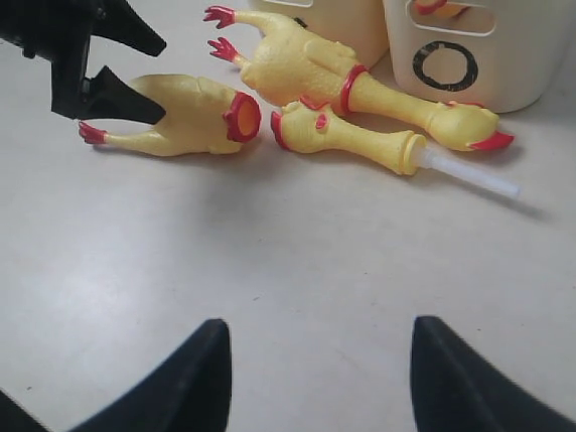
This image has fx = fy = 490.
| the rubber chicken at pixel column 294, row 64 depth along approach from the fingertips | 0.418 meters |
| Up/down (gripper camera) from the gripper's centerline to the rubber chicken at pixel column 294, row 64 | up |
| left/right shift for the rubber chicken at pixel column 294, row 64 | 0.021 meters left |
